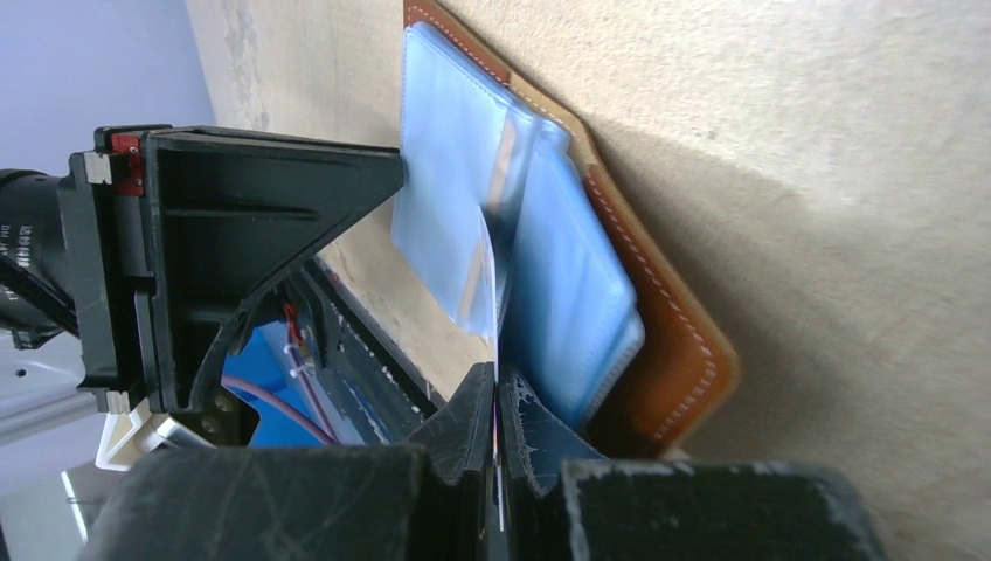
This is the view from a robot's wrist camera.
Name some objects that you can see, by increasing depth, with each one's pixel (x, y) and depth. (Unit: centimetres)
brown leather wallet: [685, 366], 10.9 cm
light blue cloth: [493, 214], 15.2 cm

